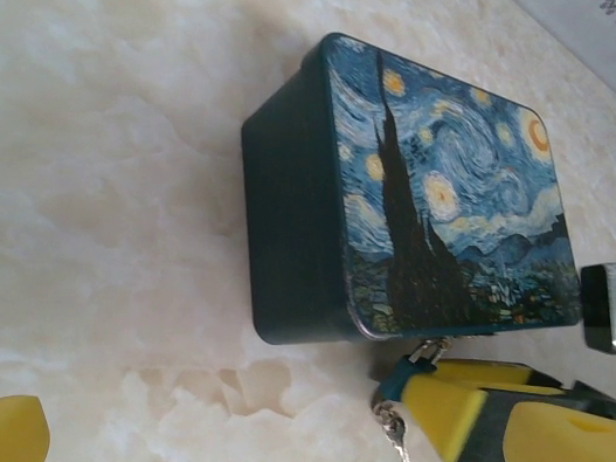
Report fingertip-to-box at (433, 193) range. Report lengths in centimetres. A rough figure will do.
14 cm
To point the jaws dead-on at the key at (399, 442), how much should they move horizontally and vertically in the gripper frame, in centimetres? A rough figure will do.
right by 7 cm; down by 13 cm
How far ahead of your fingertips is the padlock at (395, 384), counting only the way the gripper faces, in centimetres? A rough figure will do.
12 cm
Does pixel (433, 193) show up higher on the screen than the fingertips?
yes
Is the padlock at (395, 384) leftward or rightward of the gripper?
right
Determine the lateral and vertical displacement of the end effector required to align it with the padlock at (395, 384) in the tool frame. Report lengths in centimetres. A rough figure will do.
right by 6 cm; down by 9 cm
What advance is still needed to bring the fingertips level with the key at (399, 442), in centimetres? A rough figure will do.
11 cm
